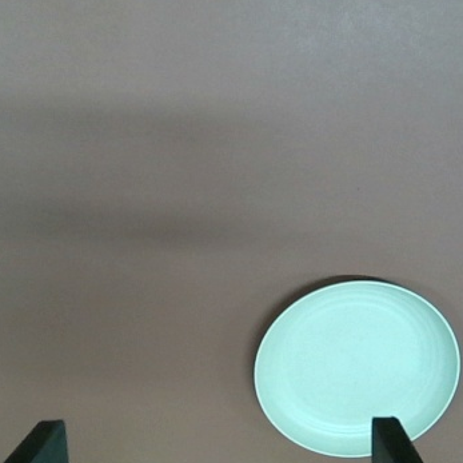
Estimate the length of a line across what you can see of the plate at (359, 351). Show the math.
True size ≈ 22.7 cm
Opposite edges: (259, 402), (452, 332)
Size in the image = √((452 - 259)² + (402 - 332)²) = 205 px
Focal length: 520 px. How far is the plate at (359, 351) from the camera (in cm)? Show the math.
Depth = focal length × true size / size in the image = 520 × 22.7 / 205 = 57.6 cm
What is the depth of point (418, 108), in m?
0.496
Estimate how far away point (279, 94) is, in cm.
49.5
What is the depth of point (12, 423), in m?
0.629
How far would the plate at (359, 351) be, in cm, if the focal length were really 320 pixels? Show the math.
Depth = focal length × true size / size in the image = 320 × 22.7 / 205 = 35.4 cm
